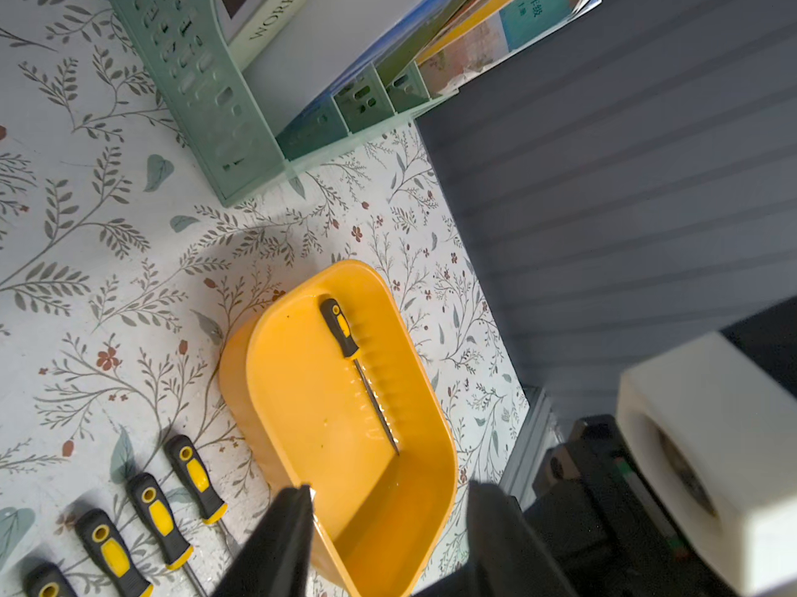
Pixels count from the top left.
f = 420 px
Q: how much do we shift the wrist sideways to center the fingers on the yellow box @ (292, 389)
A. 7.7 cm right B. 7.7 cm left
A: B
Q: The yellow box — how far ahead of the fingertips along the approach axis?
A. 35.4 cm B. 20.7 cm C. 12.1 cm
A: B
